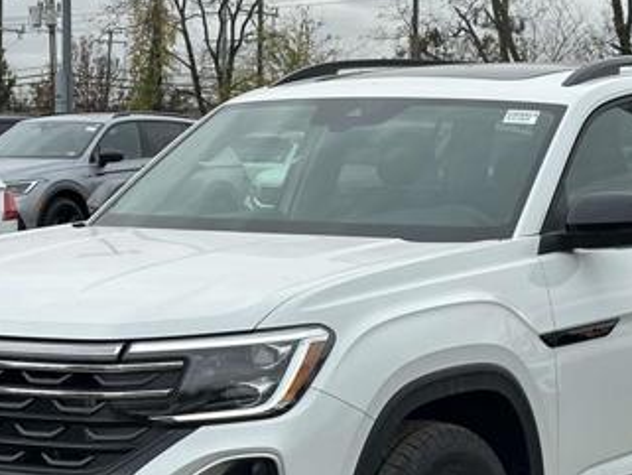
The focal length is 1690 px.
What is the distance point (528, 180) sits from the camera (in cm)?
502

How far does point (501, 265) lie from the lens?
4.70 m

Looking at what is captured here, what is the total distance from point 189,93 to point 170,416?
45566 millimetres

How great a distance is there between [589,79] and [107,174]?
1100 centimetres

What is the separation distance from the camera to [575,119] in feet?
17.1

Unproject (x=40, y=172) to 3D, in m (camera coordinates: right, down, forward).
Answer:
(-2.53, -0.60, 15.65)

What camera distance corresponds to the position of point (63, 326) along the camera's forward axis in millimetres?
4066

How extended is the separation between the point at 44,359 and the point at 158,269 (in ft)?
1.71

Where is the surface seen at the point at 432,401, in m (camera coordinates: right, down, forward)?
(0.30, 0.42, 4.38)

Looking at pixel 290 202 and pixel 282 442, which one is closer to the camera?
pixel 282 442

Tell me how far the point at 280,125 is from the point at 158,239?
0.83 m

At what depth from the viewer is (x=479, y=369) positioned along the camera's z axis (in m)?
4.48

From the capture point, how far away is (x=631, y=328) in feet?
16.5

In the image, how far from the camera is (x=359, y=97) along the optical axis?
563cm

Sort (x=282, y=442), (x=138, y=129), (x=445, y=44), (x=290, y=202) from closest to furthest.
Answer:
1. (x=282, y=442)
2. (x=290, y=202)
3. (x=138, y=129)
4. (x=445, y=44)

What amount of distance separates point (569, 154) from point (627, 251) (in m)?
0.34

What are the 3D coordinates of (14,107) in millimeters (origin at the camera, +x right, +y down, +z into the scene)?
(-12840, -5537, 72665)

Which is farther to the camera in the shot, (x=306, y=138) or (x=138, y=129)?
(x=138, y=129)

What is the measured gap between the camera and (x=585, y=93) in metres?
5.30

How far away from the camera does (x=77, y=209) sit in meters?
15.8

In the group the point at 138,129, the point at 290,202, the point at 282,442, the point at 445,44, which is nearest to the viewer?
the point at 282,442

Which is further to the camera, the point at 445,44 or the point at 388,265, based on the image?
the point at 445,44

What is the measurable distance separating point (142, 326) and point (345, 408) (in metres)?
0.53
